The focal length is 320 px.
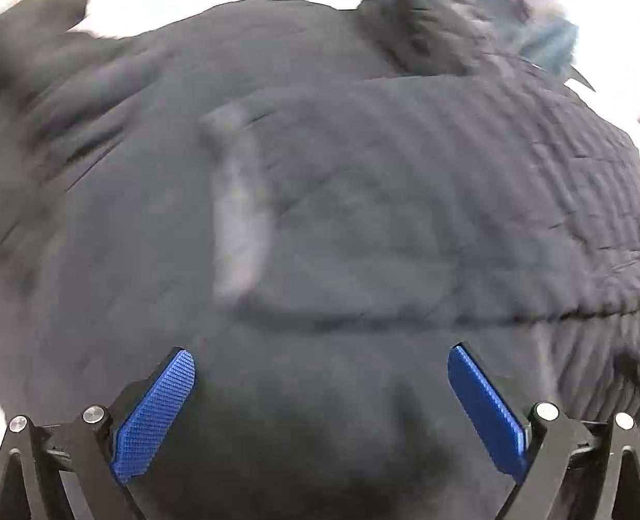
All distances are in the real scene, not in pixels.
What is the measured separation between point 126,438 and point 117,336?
0.069m

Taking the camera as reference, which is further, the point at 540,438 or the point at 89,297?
the point at 89,297

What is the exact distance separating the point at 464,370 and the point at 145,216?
14.9 cm

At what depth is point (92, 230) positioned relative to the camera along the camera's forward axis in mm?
130

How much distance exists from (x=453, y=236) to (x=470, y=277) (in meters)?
0.022

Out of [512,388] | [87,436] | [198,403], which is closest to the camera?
[87,436]

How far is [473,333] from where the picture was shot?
13.7 cm

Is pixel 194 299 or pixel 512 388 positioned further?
pixel 194 299

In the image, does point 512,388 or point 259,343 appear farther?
point 259,343

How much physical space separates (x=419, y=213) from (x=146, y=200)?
0.436 ft

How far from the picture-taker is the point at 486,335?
5.41 inches

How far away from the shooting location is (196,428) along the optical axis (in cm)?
10.7

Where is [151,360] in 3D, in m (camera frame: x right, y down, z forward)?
(-0.071, 0.042, 0.115)

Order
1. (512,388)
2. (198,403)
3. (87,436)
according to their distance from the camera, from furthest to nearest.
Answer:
(198,403) → (512,388) → (87,436)

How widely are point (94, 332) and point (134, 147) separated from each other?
100 mm

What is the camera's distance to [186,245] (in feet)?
0.435

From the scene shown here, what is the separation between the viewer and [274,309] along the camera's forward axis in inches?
4.89

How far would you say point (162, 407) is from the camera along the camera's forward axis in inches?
3.35

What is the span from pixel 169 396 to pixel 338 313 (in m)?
0.072

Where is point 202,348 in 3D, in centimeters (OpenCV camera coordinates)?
(-4.7, 3.6, 11.9)

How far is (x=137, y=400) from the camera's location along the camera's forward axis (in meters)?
0.073

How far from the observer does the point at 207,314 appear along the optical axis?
0.405 ft

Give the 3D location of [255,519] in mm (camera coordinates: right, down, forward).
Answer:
(-27, 108, 97)
